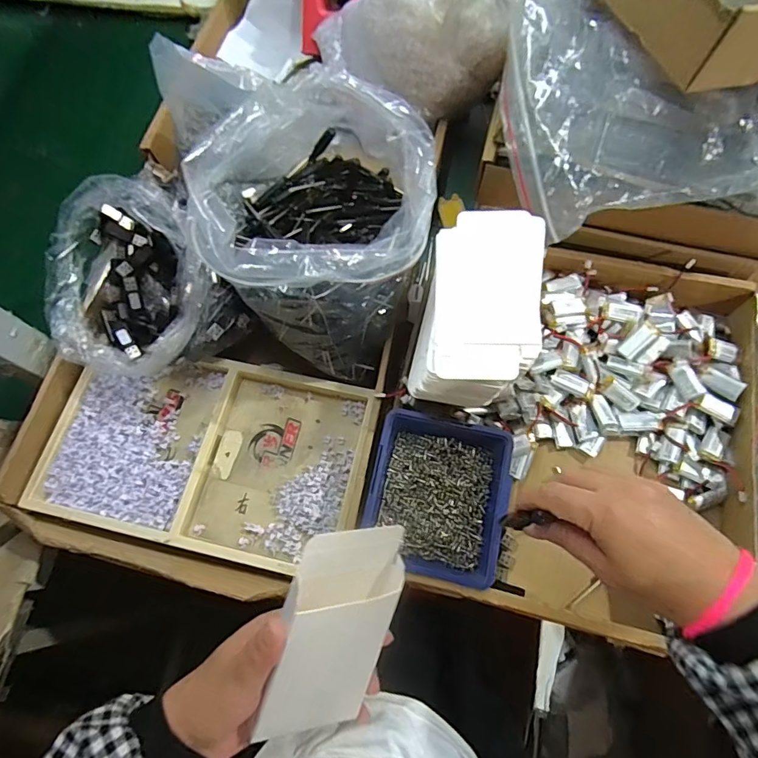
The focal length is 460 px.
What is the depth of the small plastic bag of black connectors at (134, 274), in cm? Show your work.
Endpoints: (126, 176), (126, 374)
Actual size ≈ 21.0 cm
Apparent size = 374 − 176 = 198 px
Depth = focal length × actual size / apparent size = 460 × 21.0 / 198 = 48.8 cm
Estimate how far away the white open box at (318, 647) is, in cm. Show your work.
Endpoints: (366, 527), (298, 733)
Actual size ≈ 13.0 cm
Apparent size = √((366 − 298)² + (733 − 527)²) = 217 px
Depth = focal length × actual size / apparent size = 460 × 13.0 / 217 = 27.6 cm
